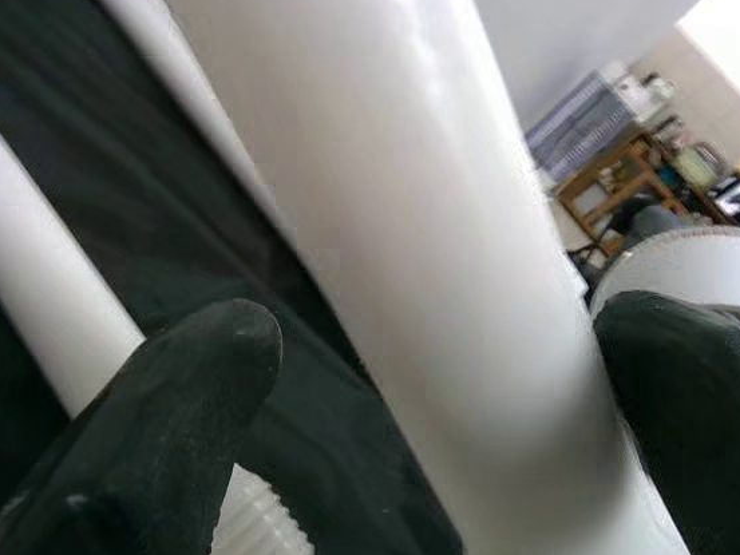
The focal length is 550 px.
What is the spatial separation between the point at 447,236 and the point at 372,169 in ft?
0.043

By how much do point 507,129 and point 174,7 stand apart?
47mm

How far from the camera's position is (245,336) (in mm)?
82

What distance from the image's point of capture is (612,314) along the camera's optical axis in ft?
0.264

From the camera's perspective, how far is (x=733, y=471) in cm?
6.1

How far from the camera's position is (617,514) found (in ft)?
0.266

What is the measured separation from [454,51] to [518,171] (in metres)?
0.019

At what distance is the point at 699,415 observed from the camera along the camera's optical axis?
0.067 metres

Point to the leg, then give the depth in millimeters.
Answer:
(396, 306), 75 millimeters

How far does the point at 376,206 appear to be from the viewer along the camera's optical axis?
0.232ft

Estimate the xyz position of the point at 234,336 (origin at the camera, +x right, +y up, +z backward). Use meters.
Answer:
(-0.020, -0.009, -0.080)

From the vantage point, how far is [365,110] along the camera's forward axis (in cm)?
6.8

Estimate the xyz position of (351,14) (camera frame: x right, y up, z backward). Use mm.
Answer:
(-2, 32, -66)

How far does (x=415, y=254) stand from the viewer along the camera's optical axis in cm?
7.2

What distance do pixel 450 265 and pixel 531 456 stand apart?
32 millimetres
